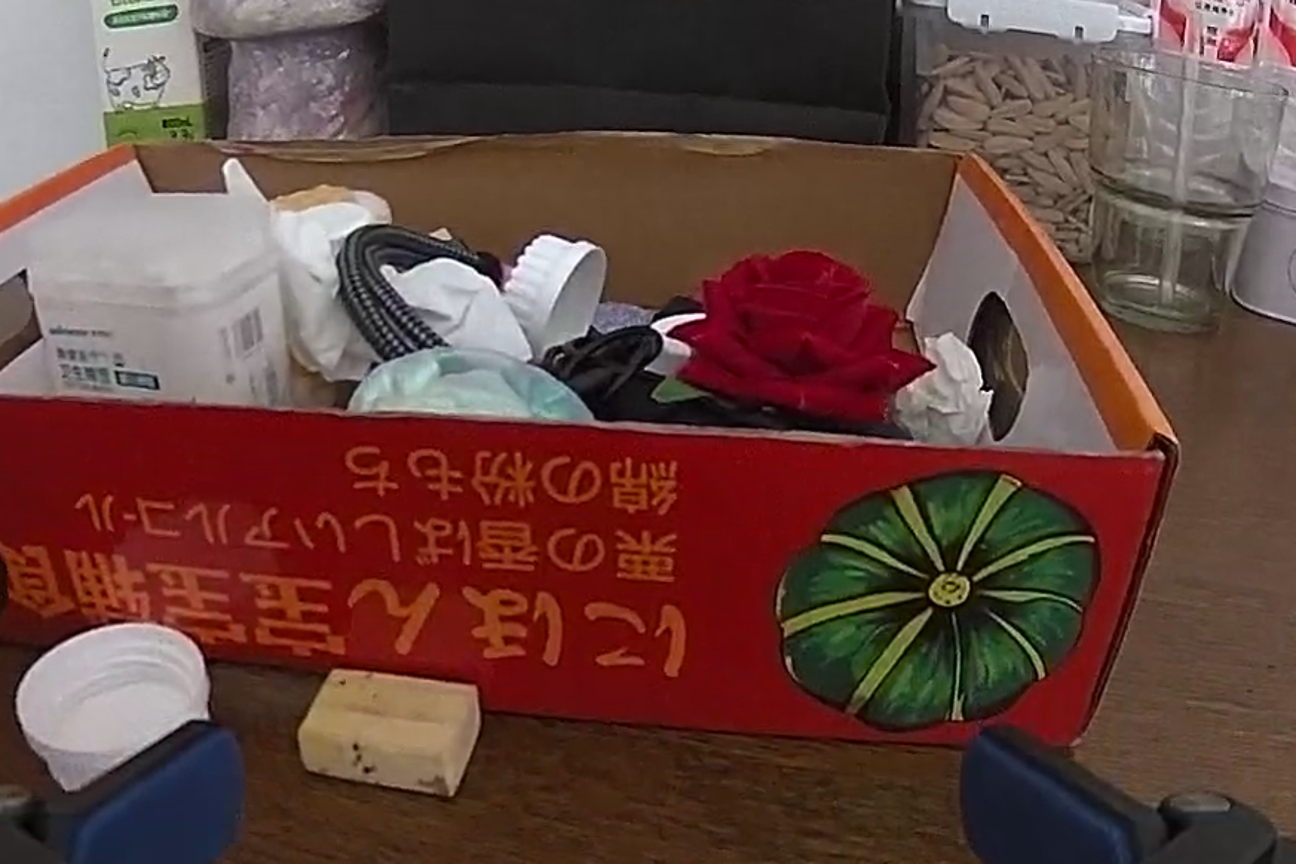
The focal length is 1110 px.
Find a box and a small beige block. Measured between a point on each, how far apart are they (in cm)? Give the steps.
Box: at (656, 575), depth ≈ 20.0 cm
Small beige block: at (376, 729), depth ≈ 20.5 cm
Difference in the image plane ≈ 6.2 cm
Depth difference = 20.5 − 20.0 = 0.5 cm
Straight-line distance = √(difference in the image plane² + depth difference²) = √(6.2² + 0.5²) = 6.2 cm
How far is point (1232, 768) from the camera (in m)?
0.204
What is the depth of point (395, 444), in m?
0.191
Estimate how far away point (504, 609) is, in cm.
20.9
